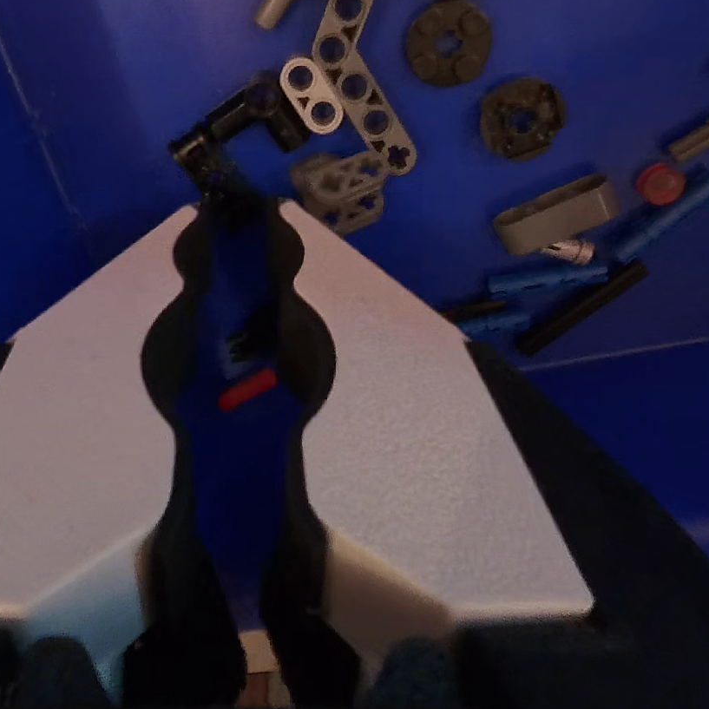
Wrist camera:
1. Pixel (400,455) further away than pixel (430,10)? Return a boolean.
false
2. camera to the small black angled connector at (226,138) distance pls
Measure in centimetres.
about 13.5 cm
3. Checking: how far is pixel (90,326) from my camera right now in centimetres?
about 9.3 cm
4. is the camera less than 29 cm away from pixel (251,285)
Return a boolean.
true
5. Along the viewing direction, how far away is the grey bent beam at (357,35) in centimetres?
about 12.4 cm
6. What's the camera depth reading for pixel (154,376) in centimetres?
about 9.2 cm
